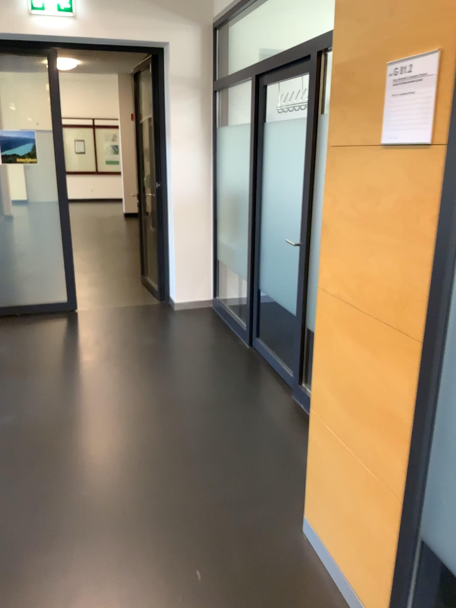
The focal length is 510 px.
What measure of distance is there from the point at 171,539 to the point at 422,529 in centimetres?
110

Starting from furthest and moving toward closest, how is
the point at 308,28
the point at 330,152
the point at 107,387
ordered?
the point at 107,387, the point at 308,28, the point at 330,152

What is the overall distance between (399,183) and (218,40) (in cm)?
391

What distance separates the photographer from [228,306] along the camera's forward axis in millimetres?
4961

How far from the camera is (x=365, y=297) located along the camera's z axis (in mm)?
1572

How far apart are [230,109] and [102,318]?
2302mm

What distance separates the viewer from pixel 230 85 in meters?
4.72

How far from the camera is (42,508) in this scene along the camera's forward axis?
7.50 ft

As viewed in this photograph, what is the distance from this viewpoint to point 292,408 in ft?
10.5

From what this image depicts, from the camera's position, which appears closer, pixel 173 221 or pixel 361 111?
pixel 361 111

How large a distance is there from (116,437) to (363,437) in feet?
5.39

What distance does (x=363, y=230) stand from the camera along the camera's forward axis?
156 cm

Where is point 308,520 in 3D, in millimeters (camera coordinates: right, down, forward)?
(341, 929, 2125)

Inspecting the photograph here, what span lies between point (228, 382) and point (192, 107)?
2636 millimetres

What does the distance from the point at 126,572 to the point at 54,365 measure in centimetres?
212

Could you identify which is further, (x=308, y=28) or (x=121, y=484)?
(x=308, y=28)

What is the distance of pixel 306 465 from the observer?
6.86 feet

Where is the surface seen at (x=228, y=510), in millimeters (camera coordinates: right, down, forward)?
(4, 959, 2291)

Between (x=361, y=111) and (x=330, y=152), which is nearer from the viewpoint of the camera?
(x=361, y=111)

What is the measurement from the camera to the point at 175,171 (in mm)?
4863

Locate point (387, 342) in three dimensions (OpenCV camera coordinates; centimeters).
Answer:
(47, 13, 148)

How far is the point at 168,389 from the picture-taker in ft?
11.3

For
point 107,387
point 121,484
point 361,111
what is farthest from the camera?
point 107,387
